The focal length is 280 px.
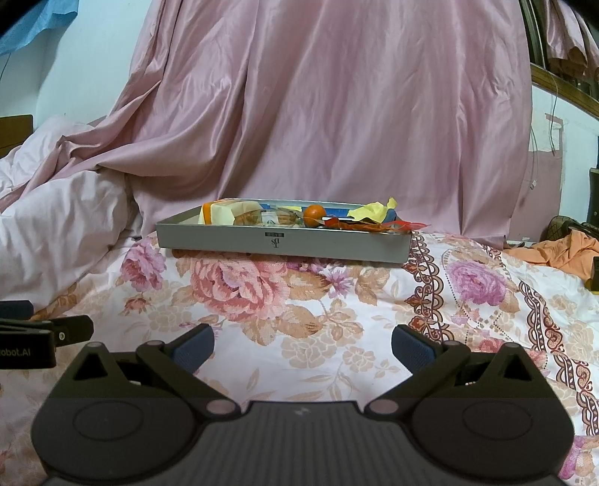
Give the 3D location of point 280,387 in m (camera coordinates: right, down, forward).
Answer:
(-0.021, 0.119, 0.238)

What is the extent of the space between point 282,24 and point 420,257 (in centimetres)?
56.7

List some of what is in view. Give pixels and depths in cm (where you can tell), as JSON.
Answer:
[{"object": "small orange fruit", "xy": [314, 214], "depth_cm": 40.9}, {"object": "bunched white-pink duvet", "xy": [56, 224]}, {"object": "shallow grey box", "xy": [224, 241], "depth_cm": 34.2}, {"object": "red wrapper", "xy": [378, 225]}, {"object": "pink satin curtain", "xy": [337, 93], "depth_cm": 55.8}, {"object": "orange band", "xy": [207, 214]}]

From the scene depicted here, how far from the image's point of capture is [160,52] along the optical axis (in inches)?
17.37

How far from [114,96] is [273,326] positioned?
97.0 cm

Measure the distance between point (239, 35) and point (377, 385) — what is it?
2.402 feet

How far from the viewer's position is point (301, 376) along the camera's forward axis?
25.1cm

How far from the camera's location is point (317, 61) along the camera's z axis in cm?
56.2

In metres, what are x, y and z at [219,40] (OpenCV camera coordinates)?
(-0.201, -0.531, 0.495)

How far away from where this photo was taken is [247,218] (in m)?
0.381

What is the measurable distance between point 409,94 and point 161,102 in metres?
0.569

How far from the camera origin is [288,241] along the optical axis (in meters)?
0.328

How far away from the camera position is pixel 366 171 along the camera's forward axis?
603 millimetres

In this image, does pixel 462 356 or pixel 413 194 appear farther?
pixel 413 194

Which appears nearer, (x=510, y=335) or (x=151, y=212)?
(x=510, y=335)

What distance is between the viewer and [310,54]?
563 millimetres

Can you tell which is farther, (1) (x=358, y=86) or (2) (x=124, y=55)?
(2) (x=124, y=55)

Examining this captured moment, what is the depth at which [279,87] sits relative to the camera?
570mm
